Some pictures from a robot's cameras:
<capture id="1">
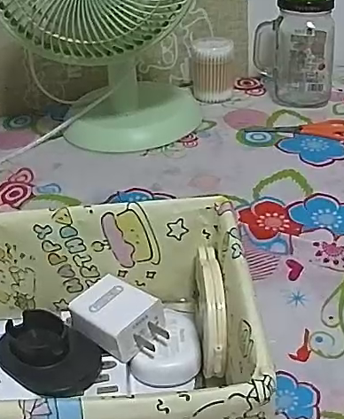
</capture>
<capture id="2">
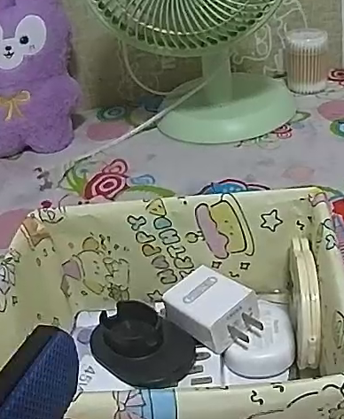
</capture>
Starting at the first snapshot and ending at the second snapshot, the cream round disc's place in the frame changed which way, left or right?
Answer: right
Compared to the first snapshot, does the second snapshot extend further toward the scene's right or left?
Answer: left
